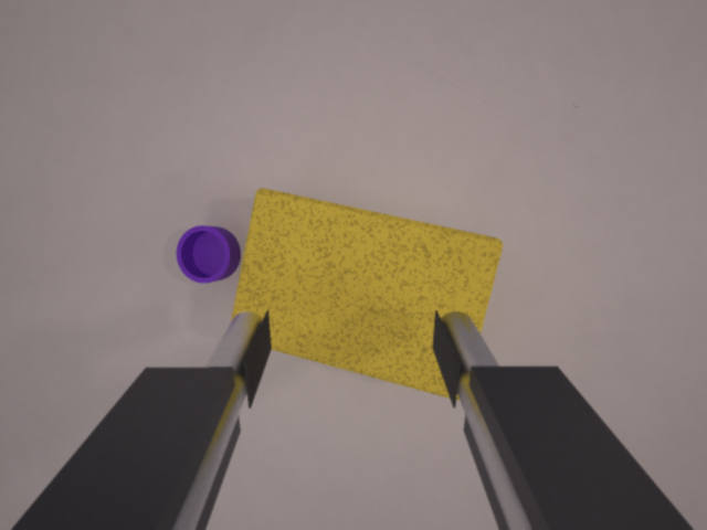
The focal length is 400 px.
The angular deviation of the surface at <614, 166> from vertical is 90 deg.
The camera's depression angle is 80 deg.
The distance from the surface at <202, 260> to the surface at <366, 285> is 10.3 centimeters.
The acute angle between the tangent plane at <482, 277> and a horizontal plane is 0 deg.
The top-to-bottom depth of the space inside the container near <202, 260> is 1.1 centimeters.
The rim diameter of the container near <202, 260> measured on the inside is 2.5 centimeters.
